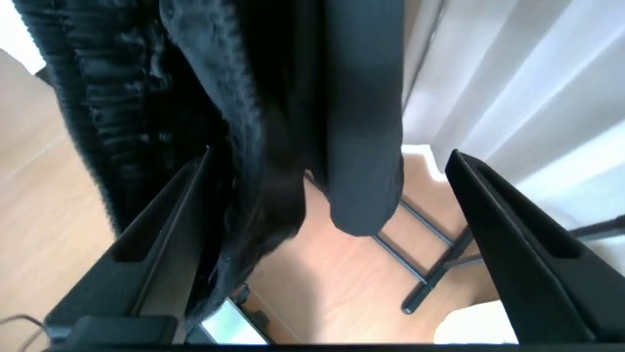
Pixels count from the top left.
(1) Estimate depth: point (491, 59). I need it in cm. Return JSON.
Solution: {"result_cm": 74.3}
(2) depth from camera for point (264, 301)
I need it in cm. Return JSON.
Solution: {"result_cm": 110.9}
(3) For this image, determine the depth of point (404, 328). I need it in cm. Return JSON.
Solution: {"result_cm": 105.0}
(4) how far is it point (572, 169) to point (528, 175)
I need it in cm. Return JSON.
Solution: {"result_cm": 11.3}
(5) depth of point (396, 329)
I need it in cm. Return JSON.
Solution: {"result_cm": 105.2}
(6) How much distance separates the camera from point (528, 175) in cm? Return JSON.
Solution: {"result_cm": 90.2}
